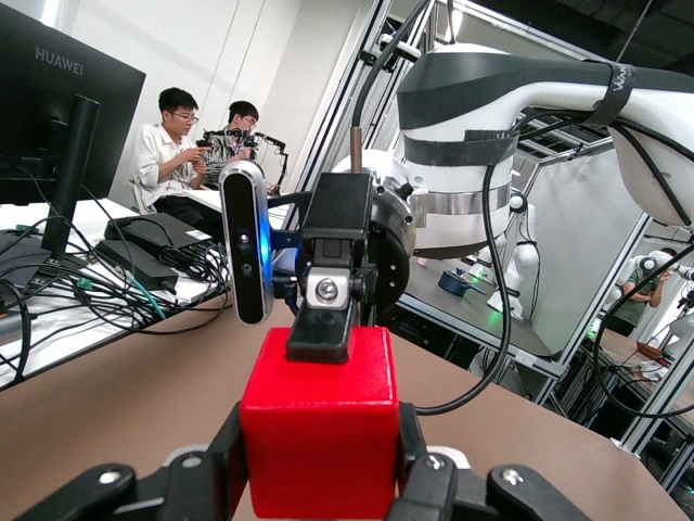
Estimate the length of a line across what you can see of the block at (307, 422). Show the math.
True size: about 4.7 cm
Edge pixels: (241, 422), (398, 422)
Size in the image = 398 - 241 = 157 px
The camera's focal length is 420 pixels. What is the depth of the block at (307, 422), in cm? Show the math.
Depth = focal length * true size / size in the image = 420 * 4.7 / 157 = 12.6 cm
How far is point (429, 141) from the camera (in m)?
0.356
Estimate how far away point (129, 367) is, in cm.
64.3
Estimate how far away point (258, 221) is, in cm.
24.1
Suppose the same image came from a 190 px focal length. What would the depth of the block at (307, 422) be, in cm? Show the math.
Depth = focal length * true size / size in the image = 190 * 4.7 / 157 = 5.7 cm
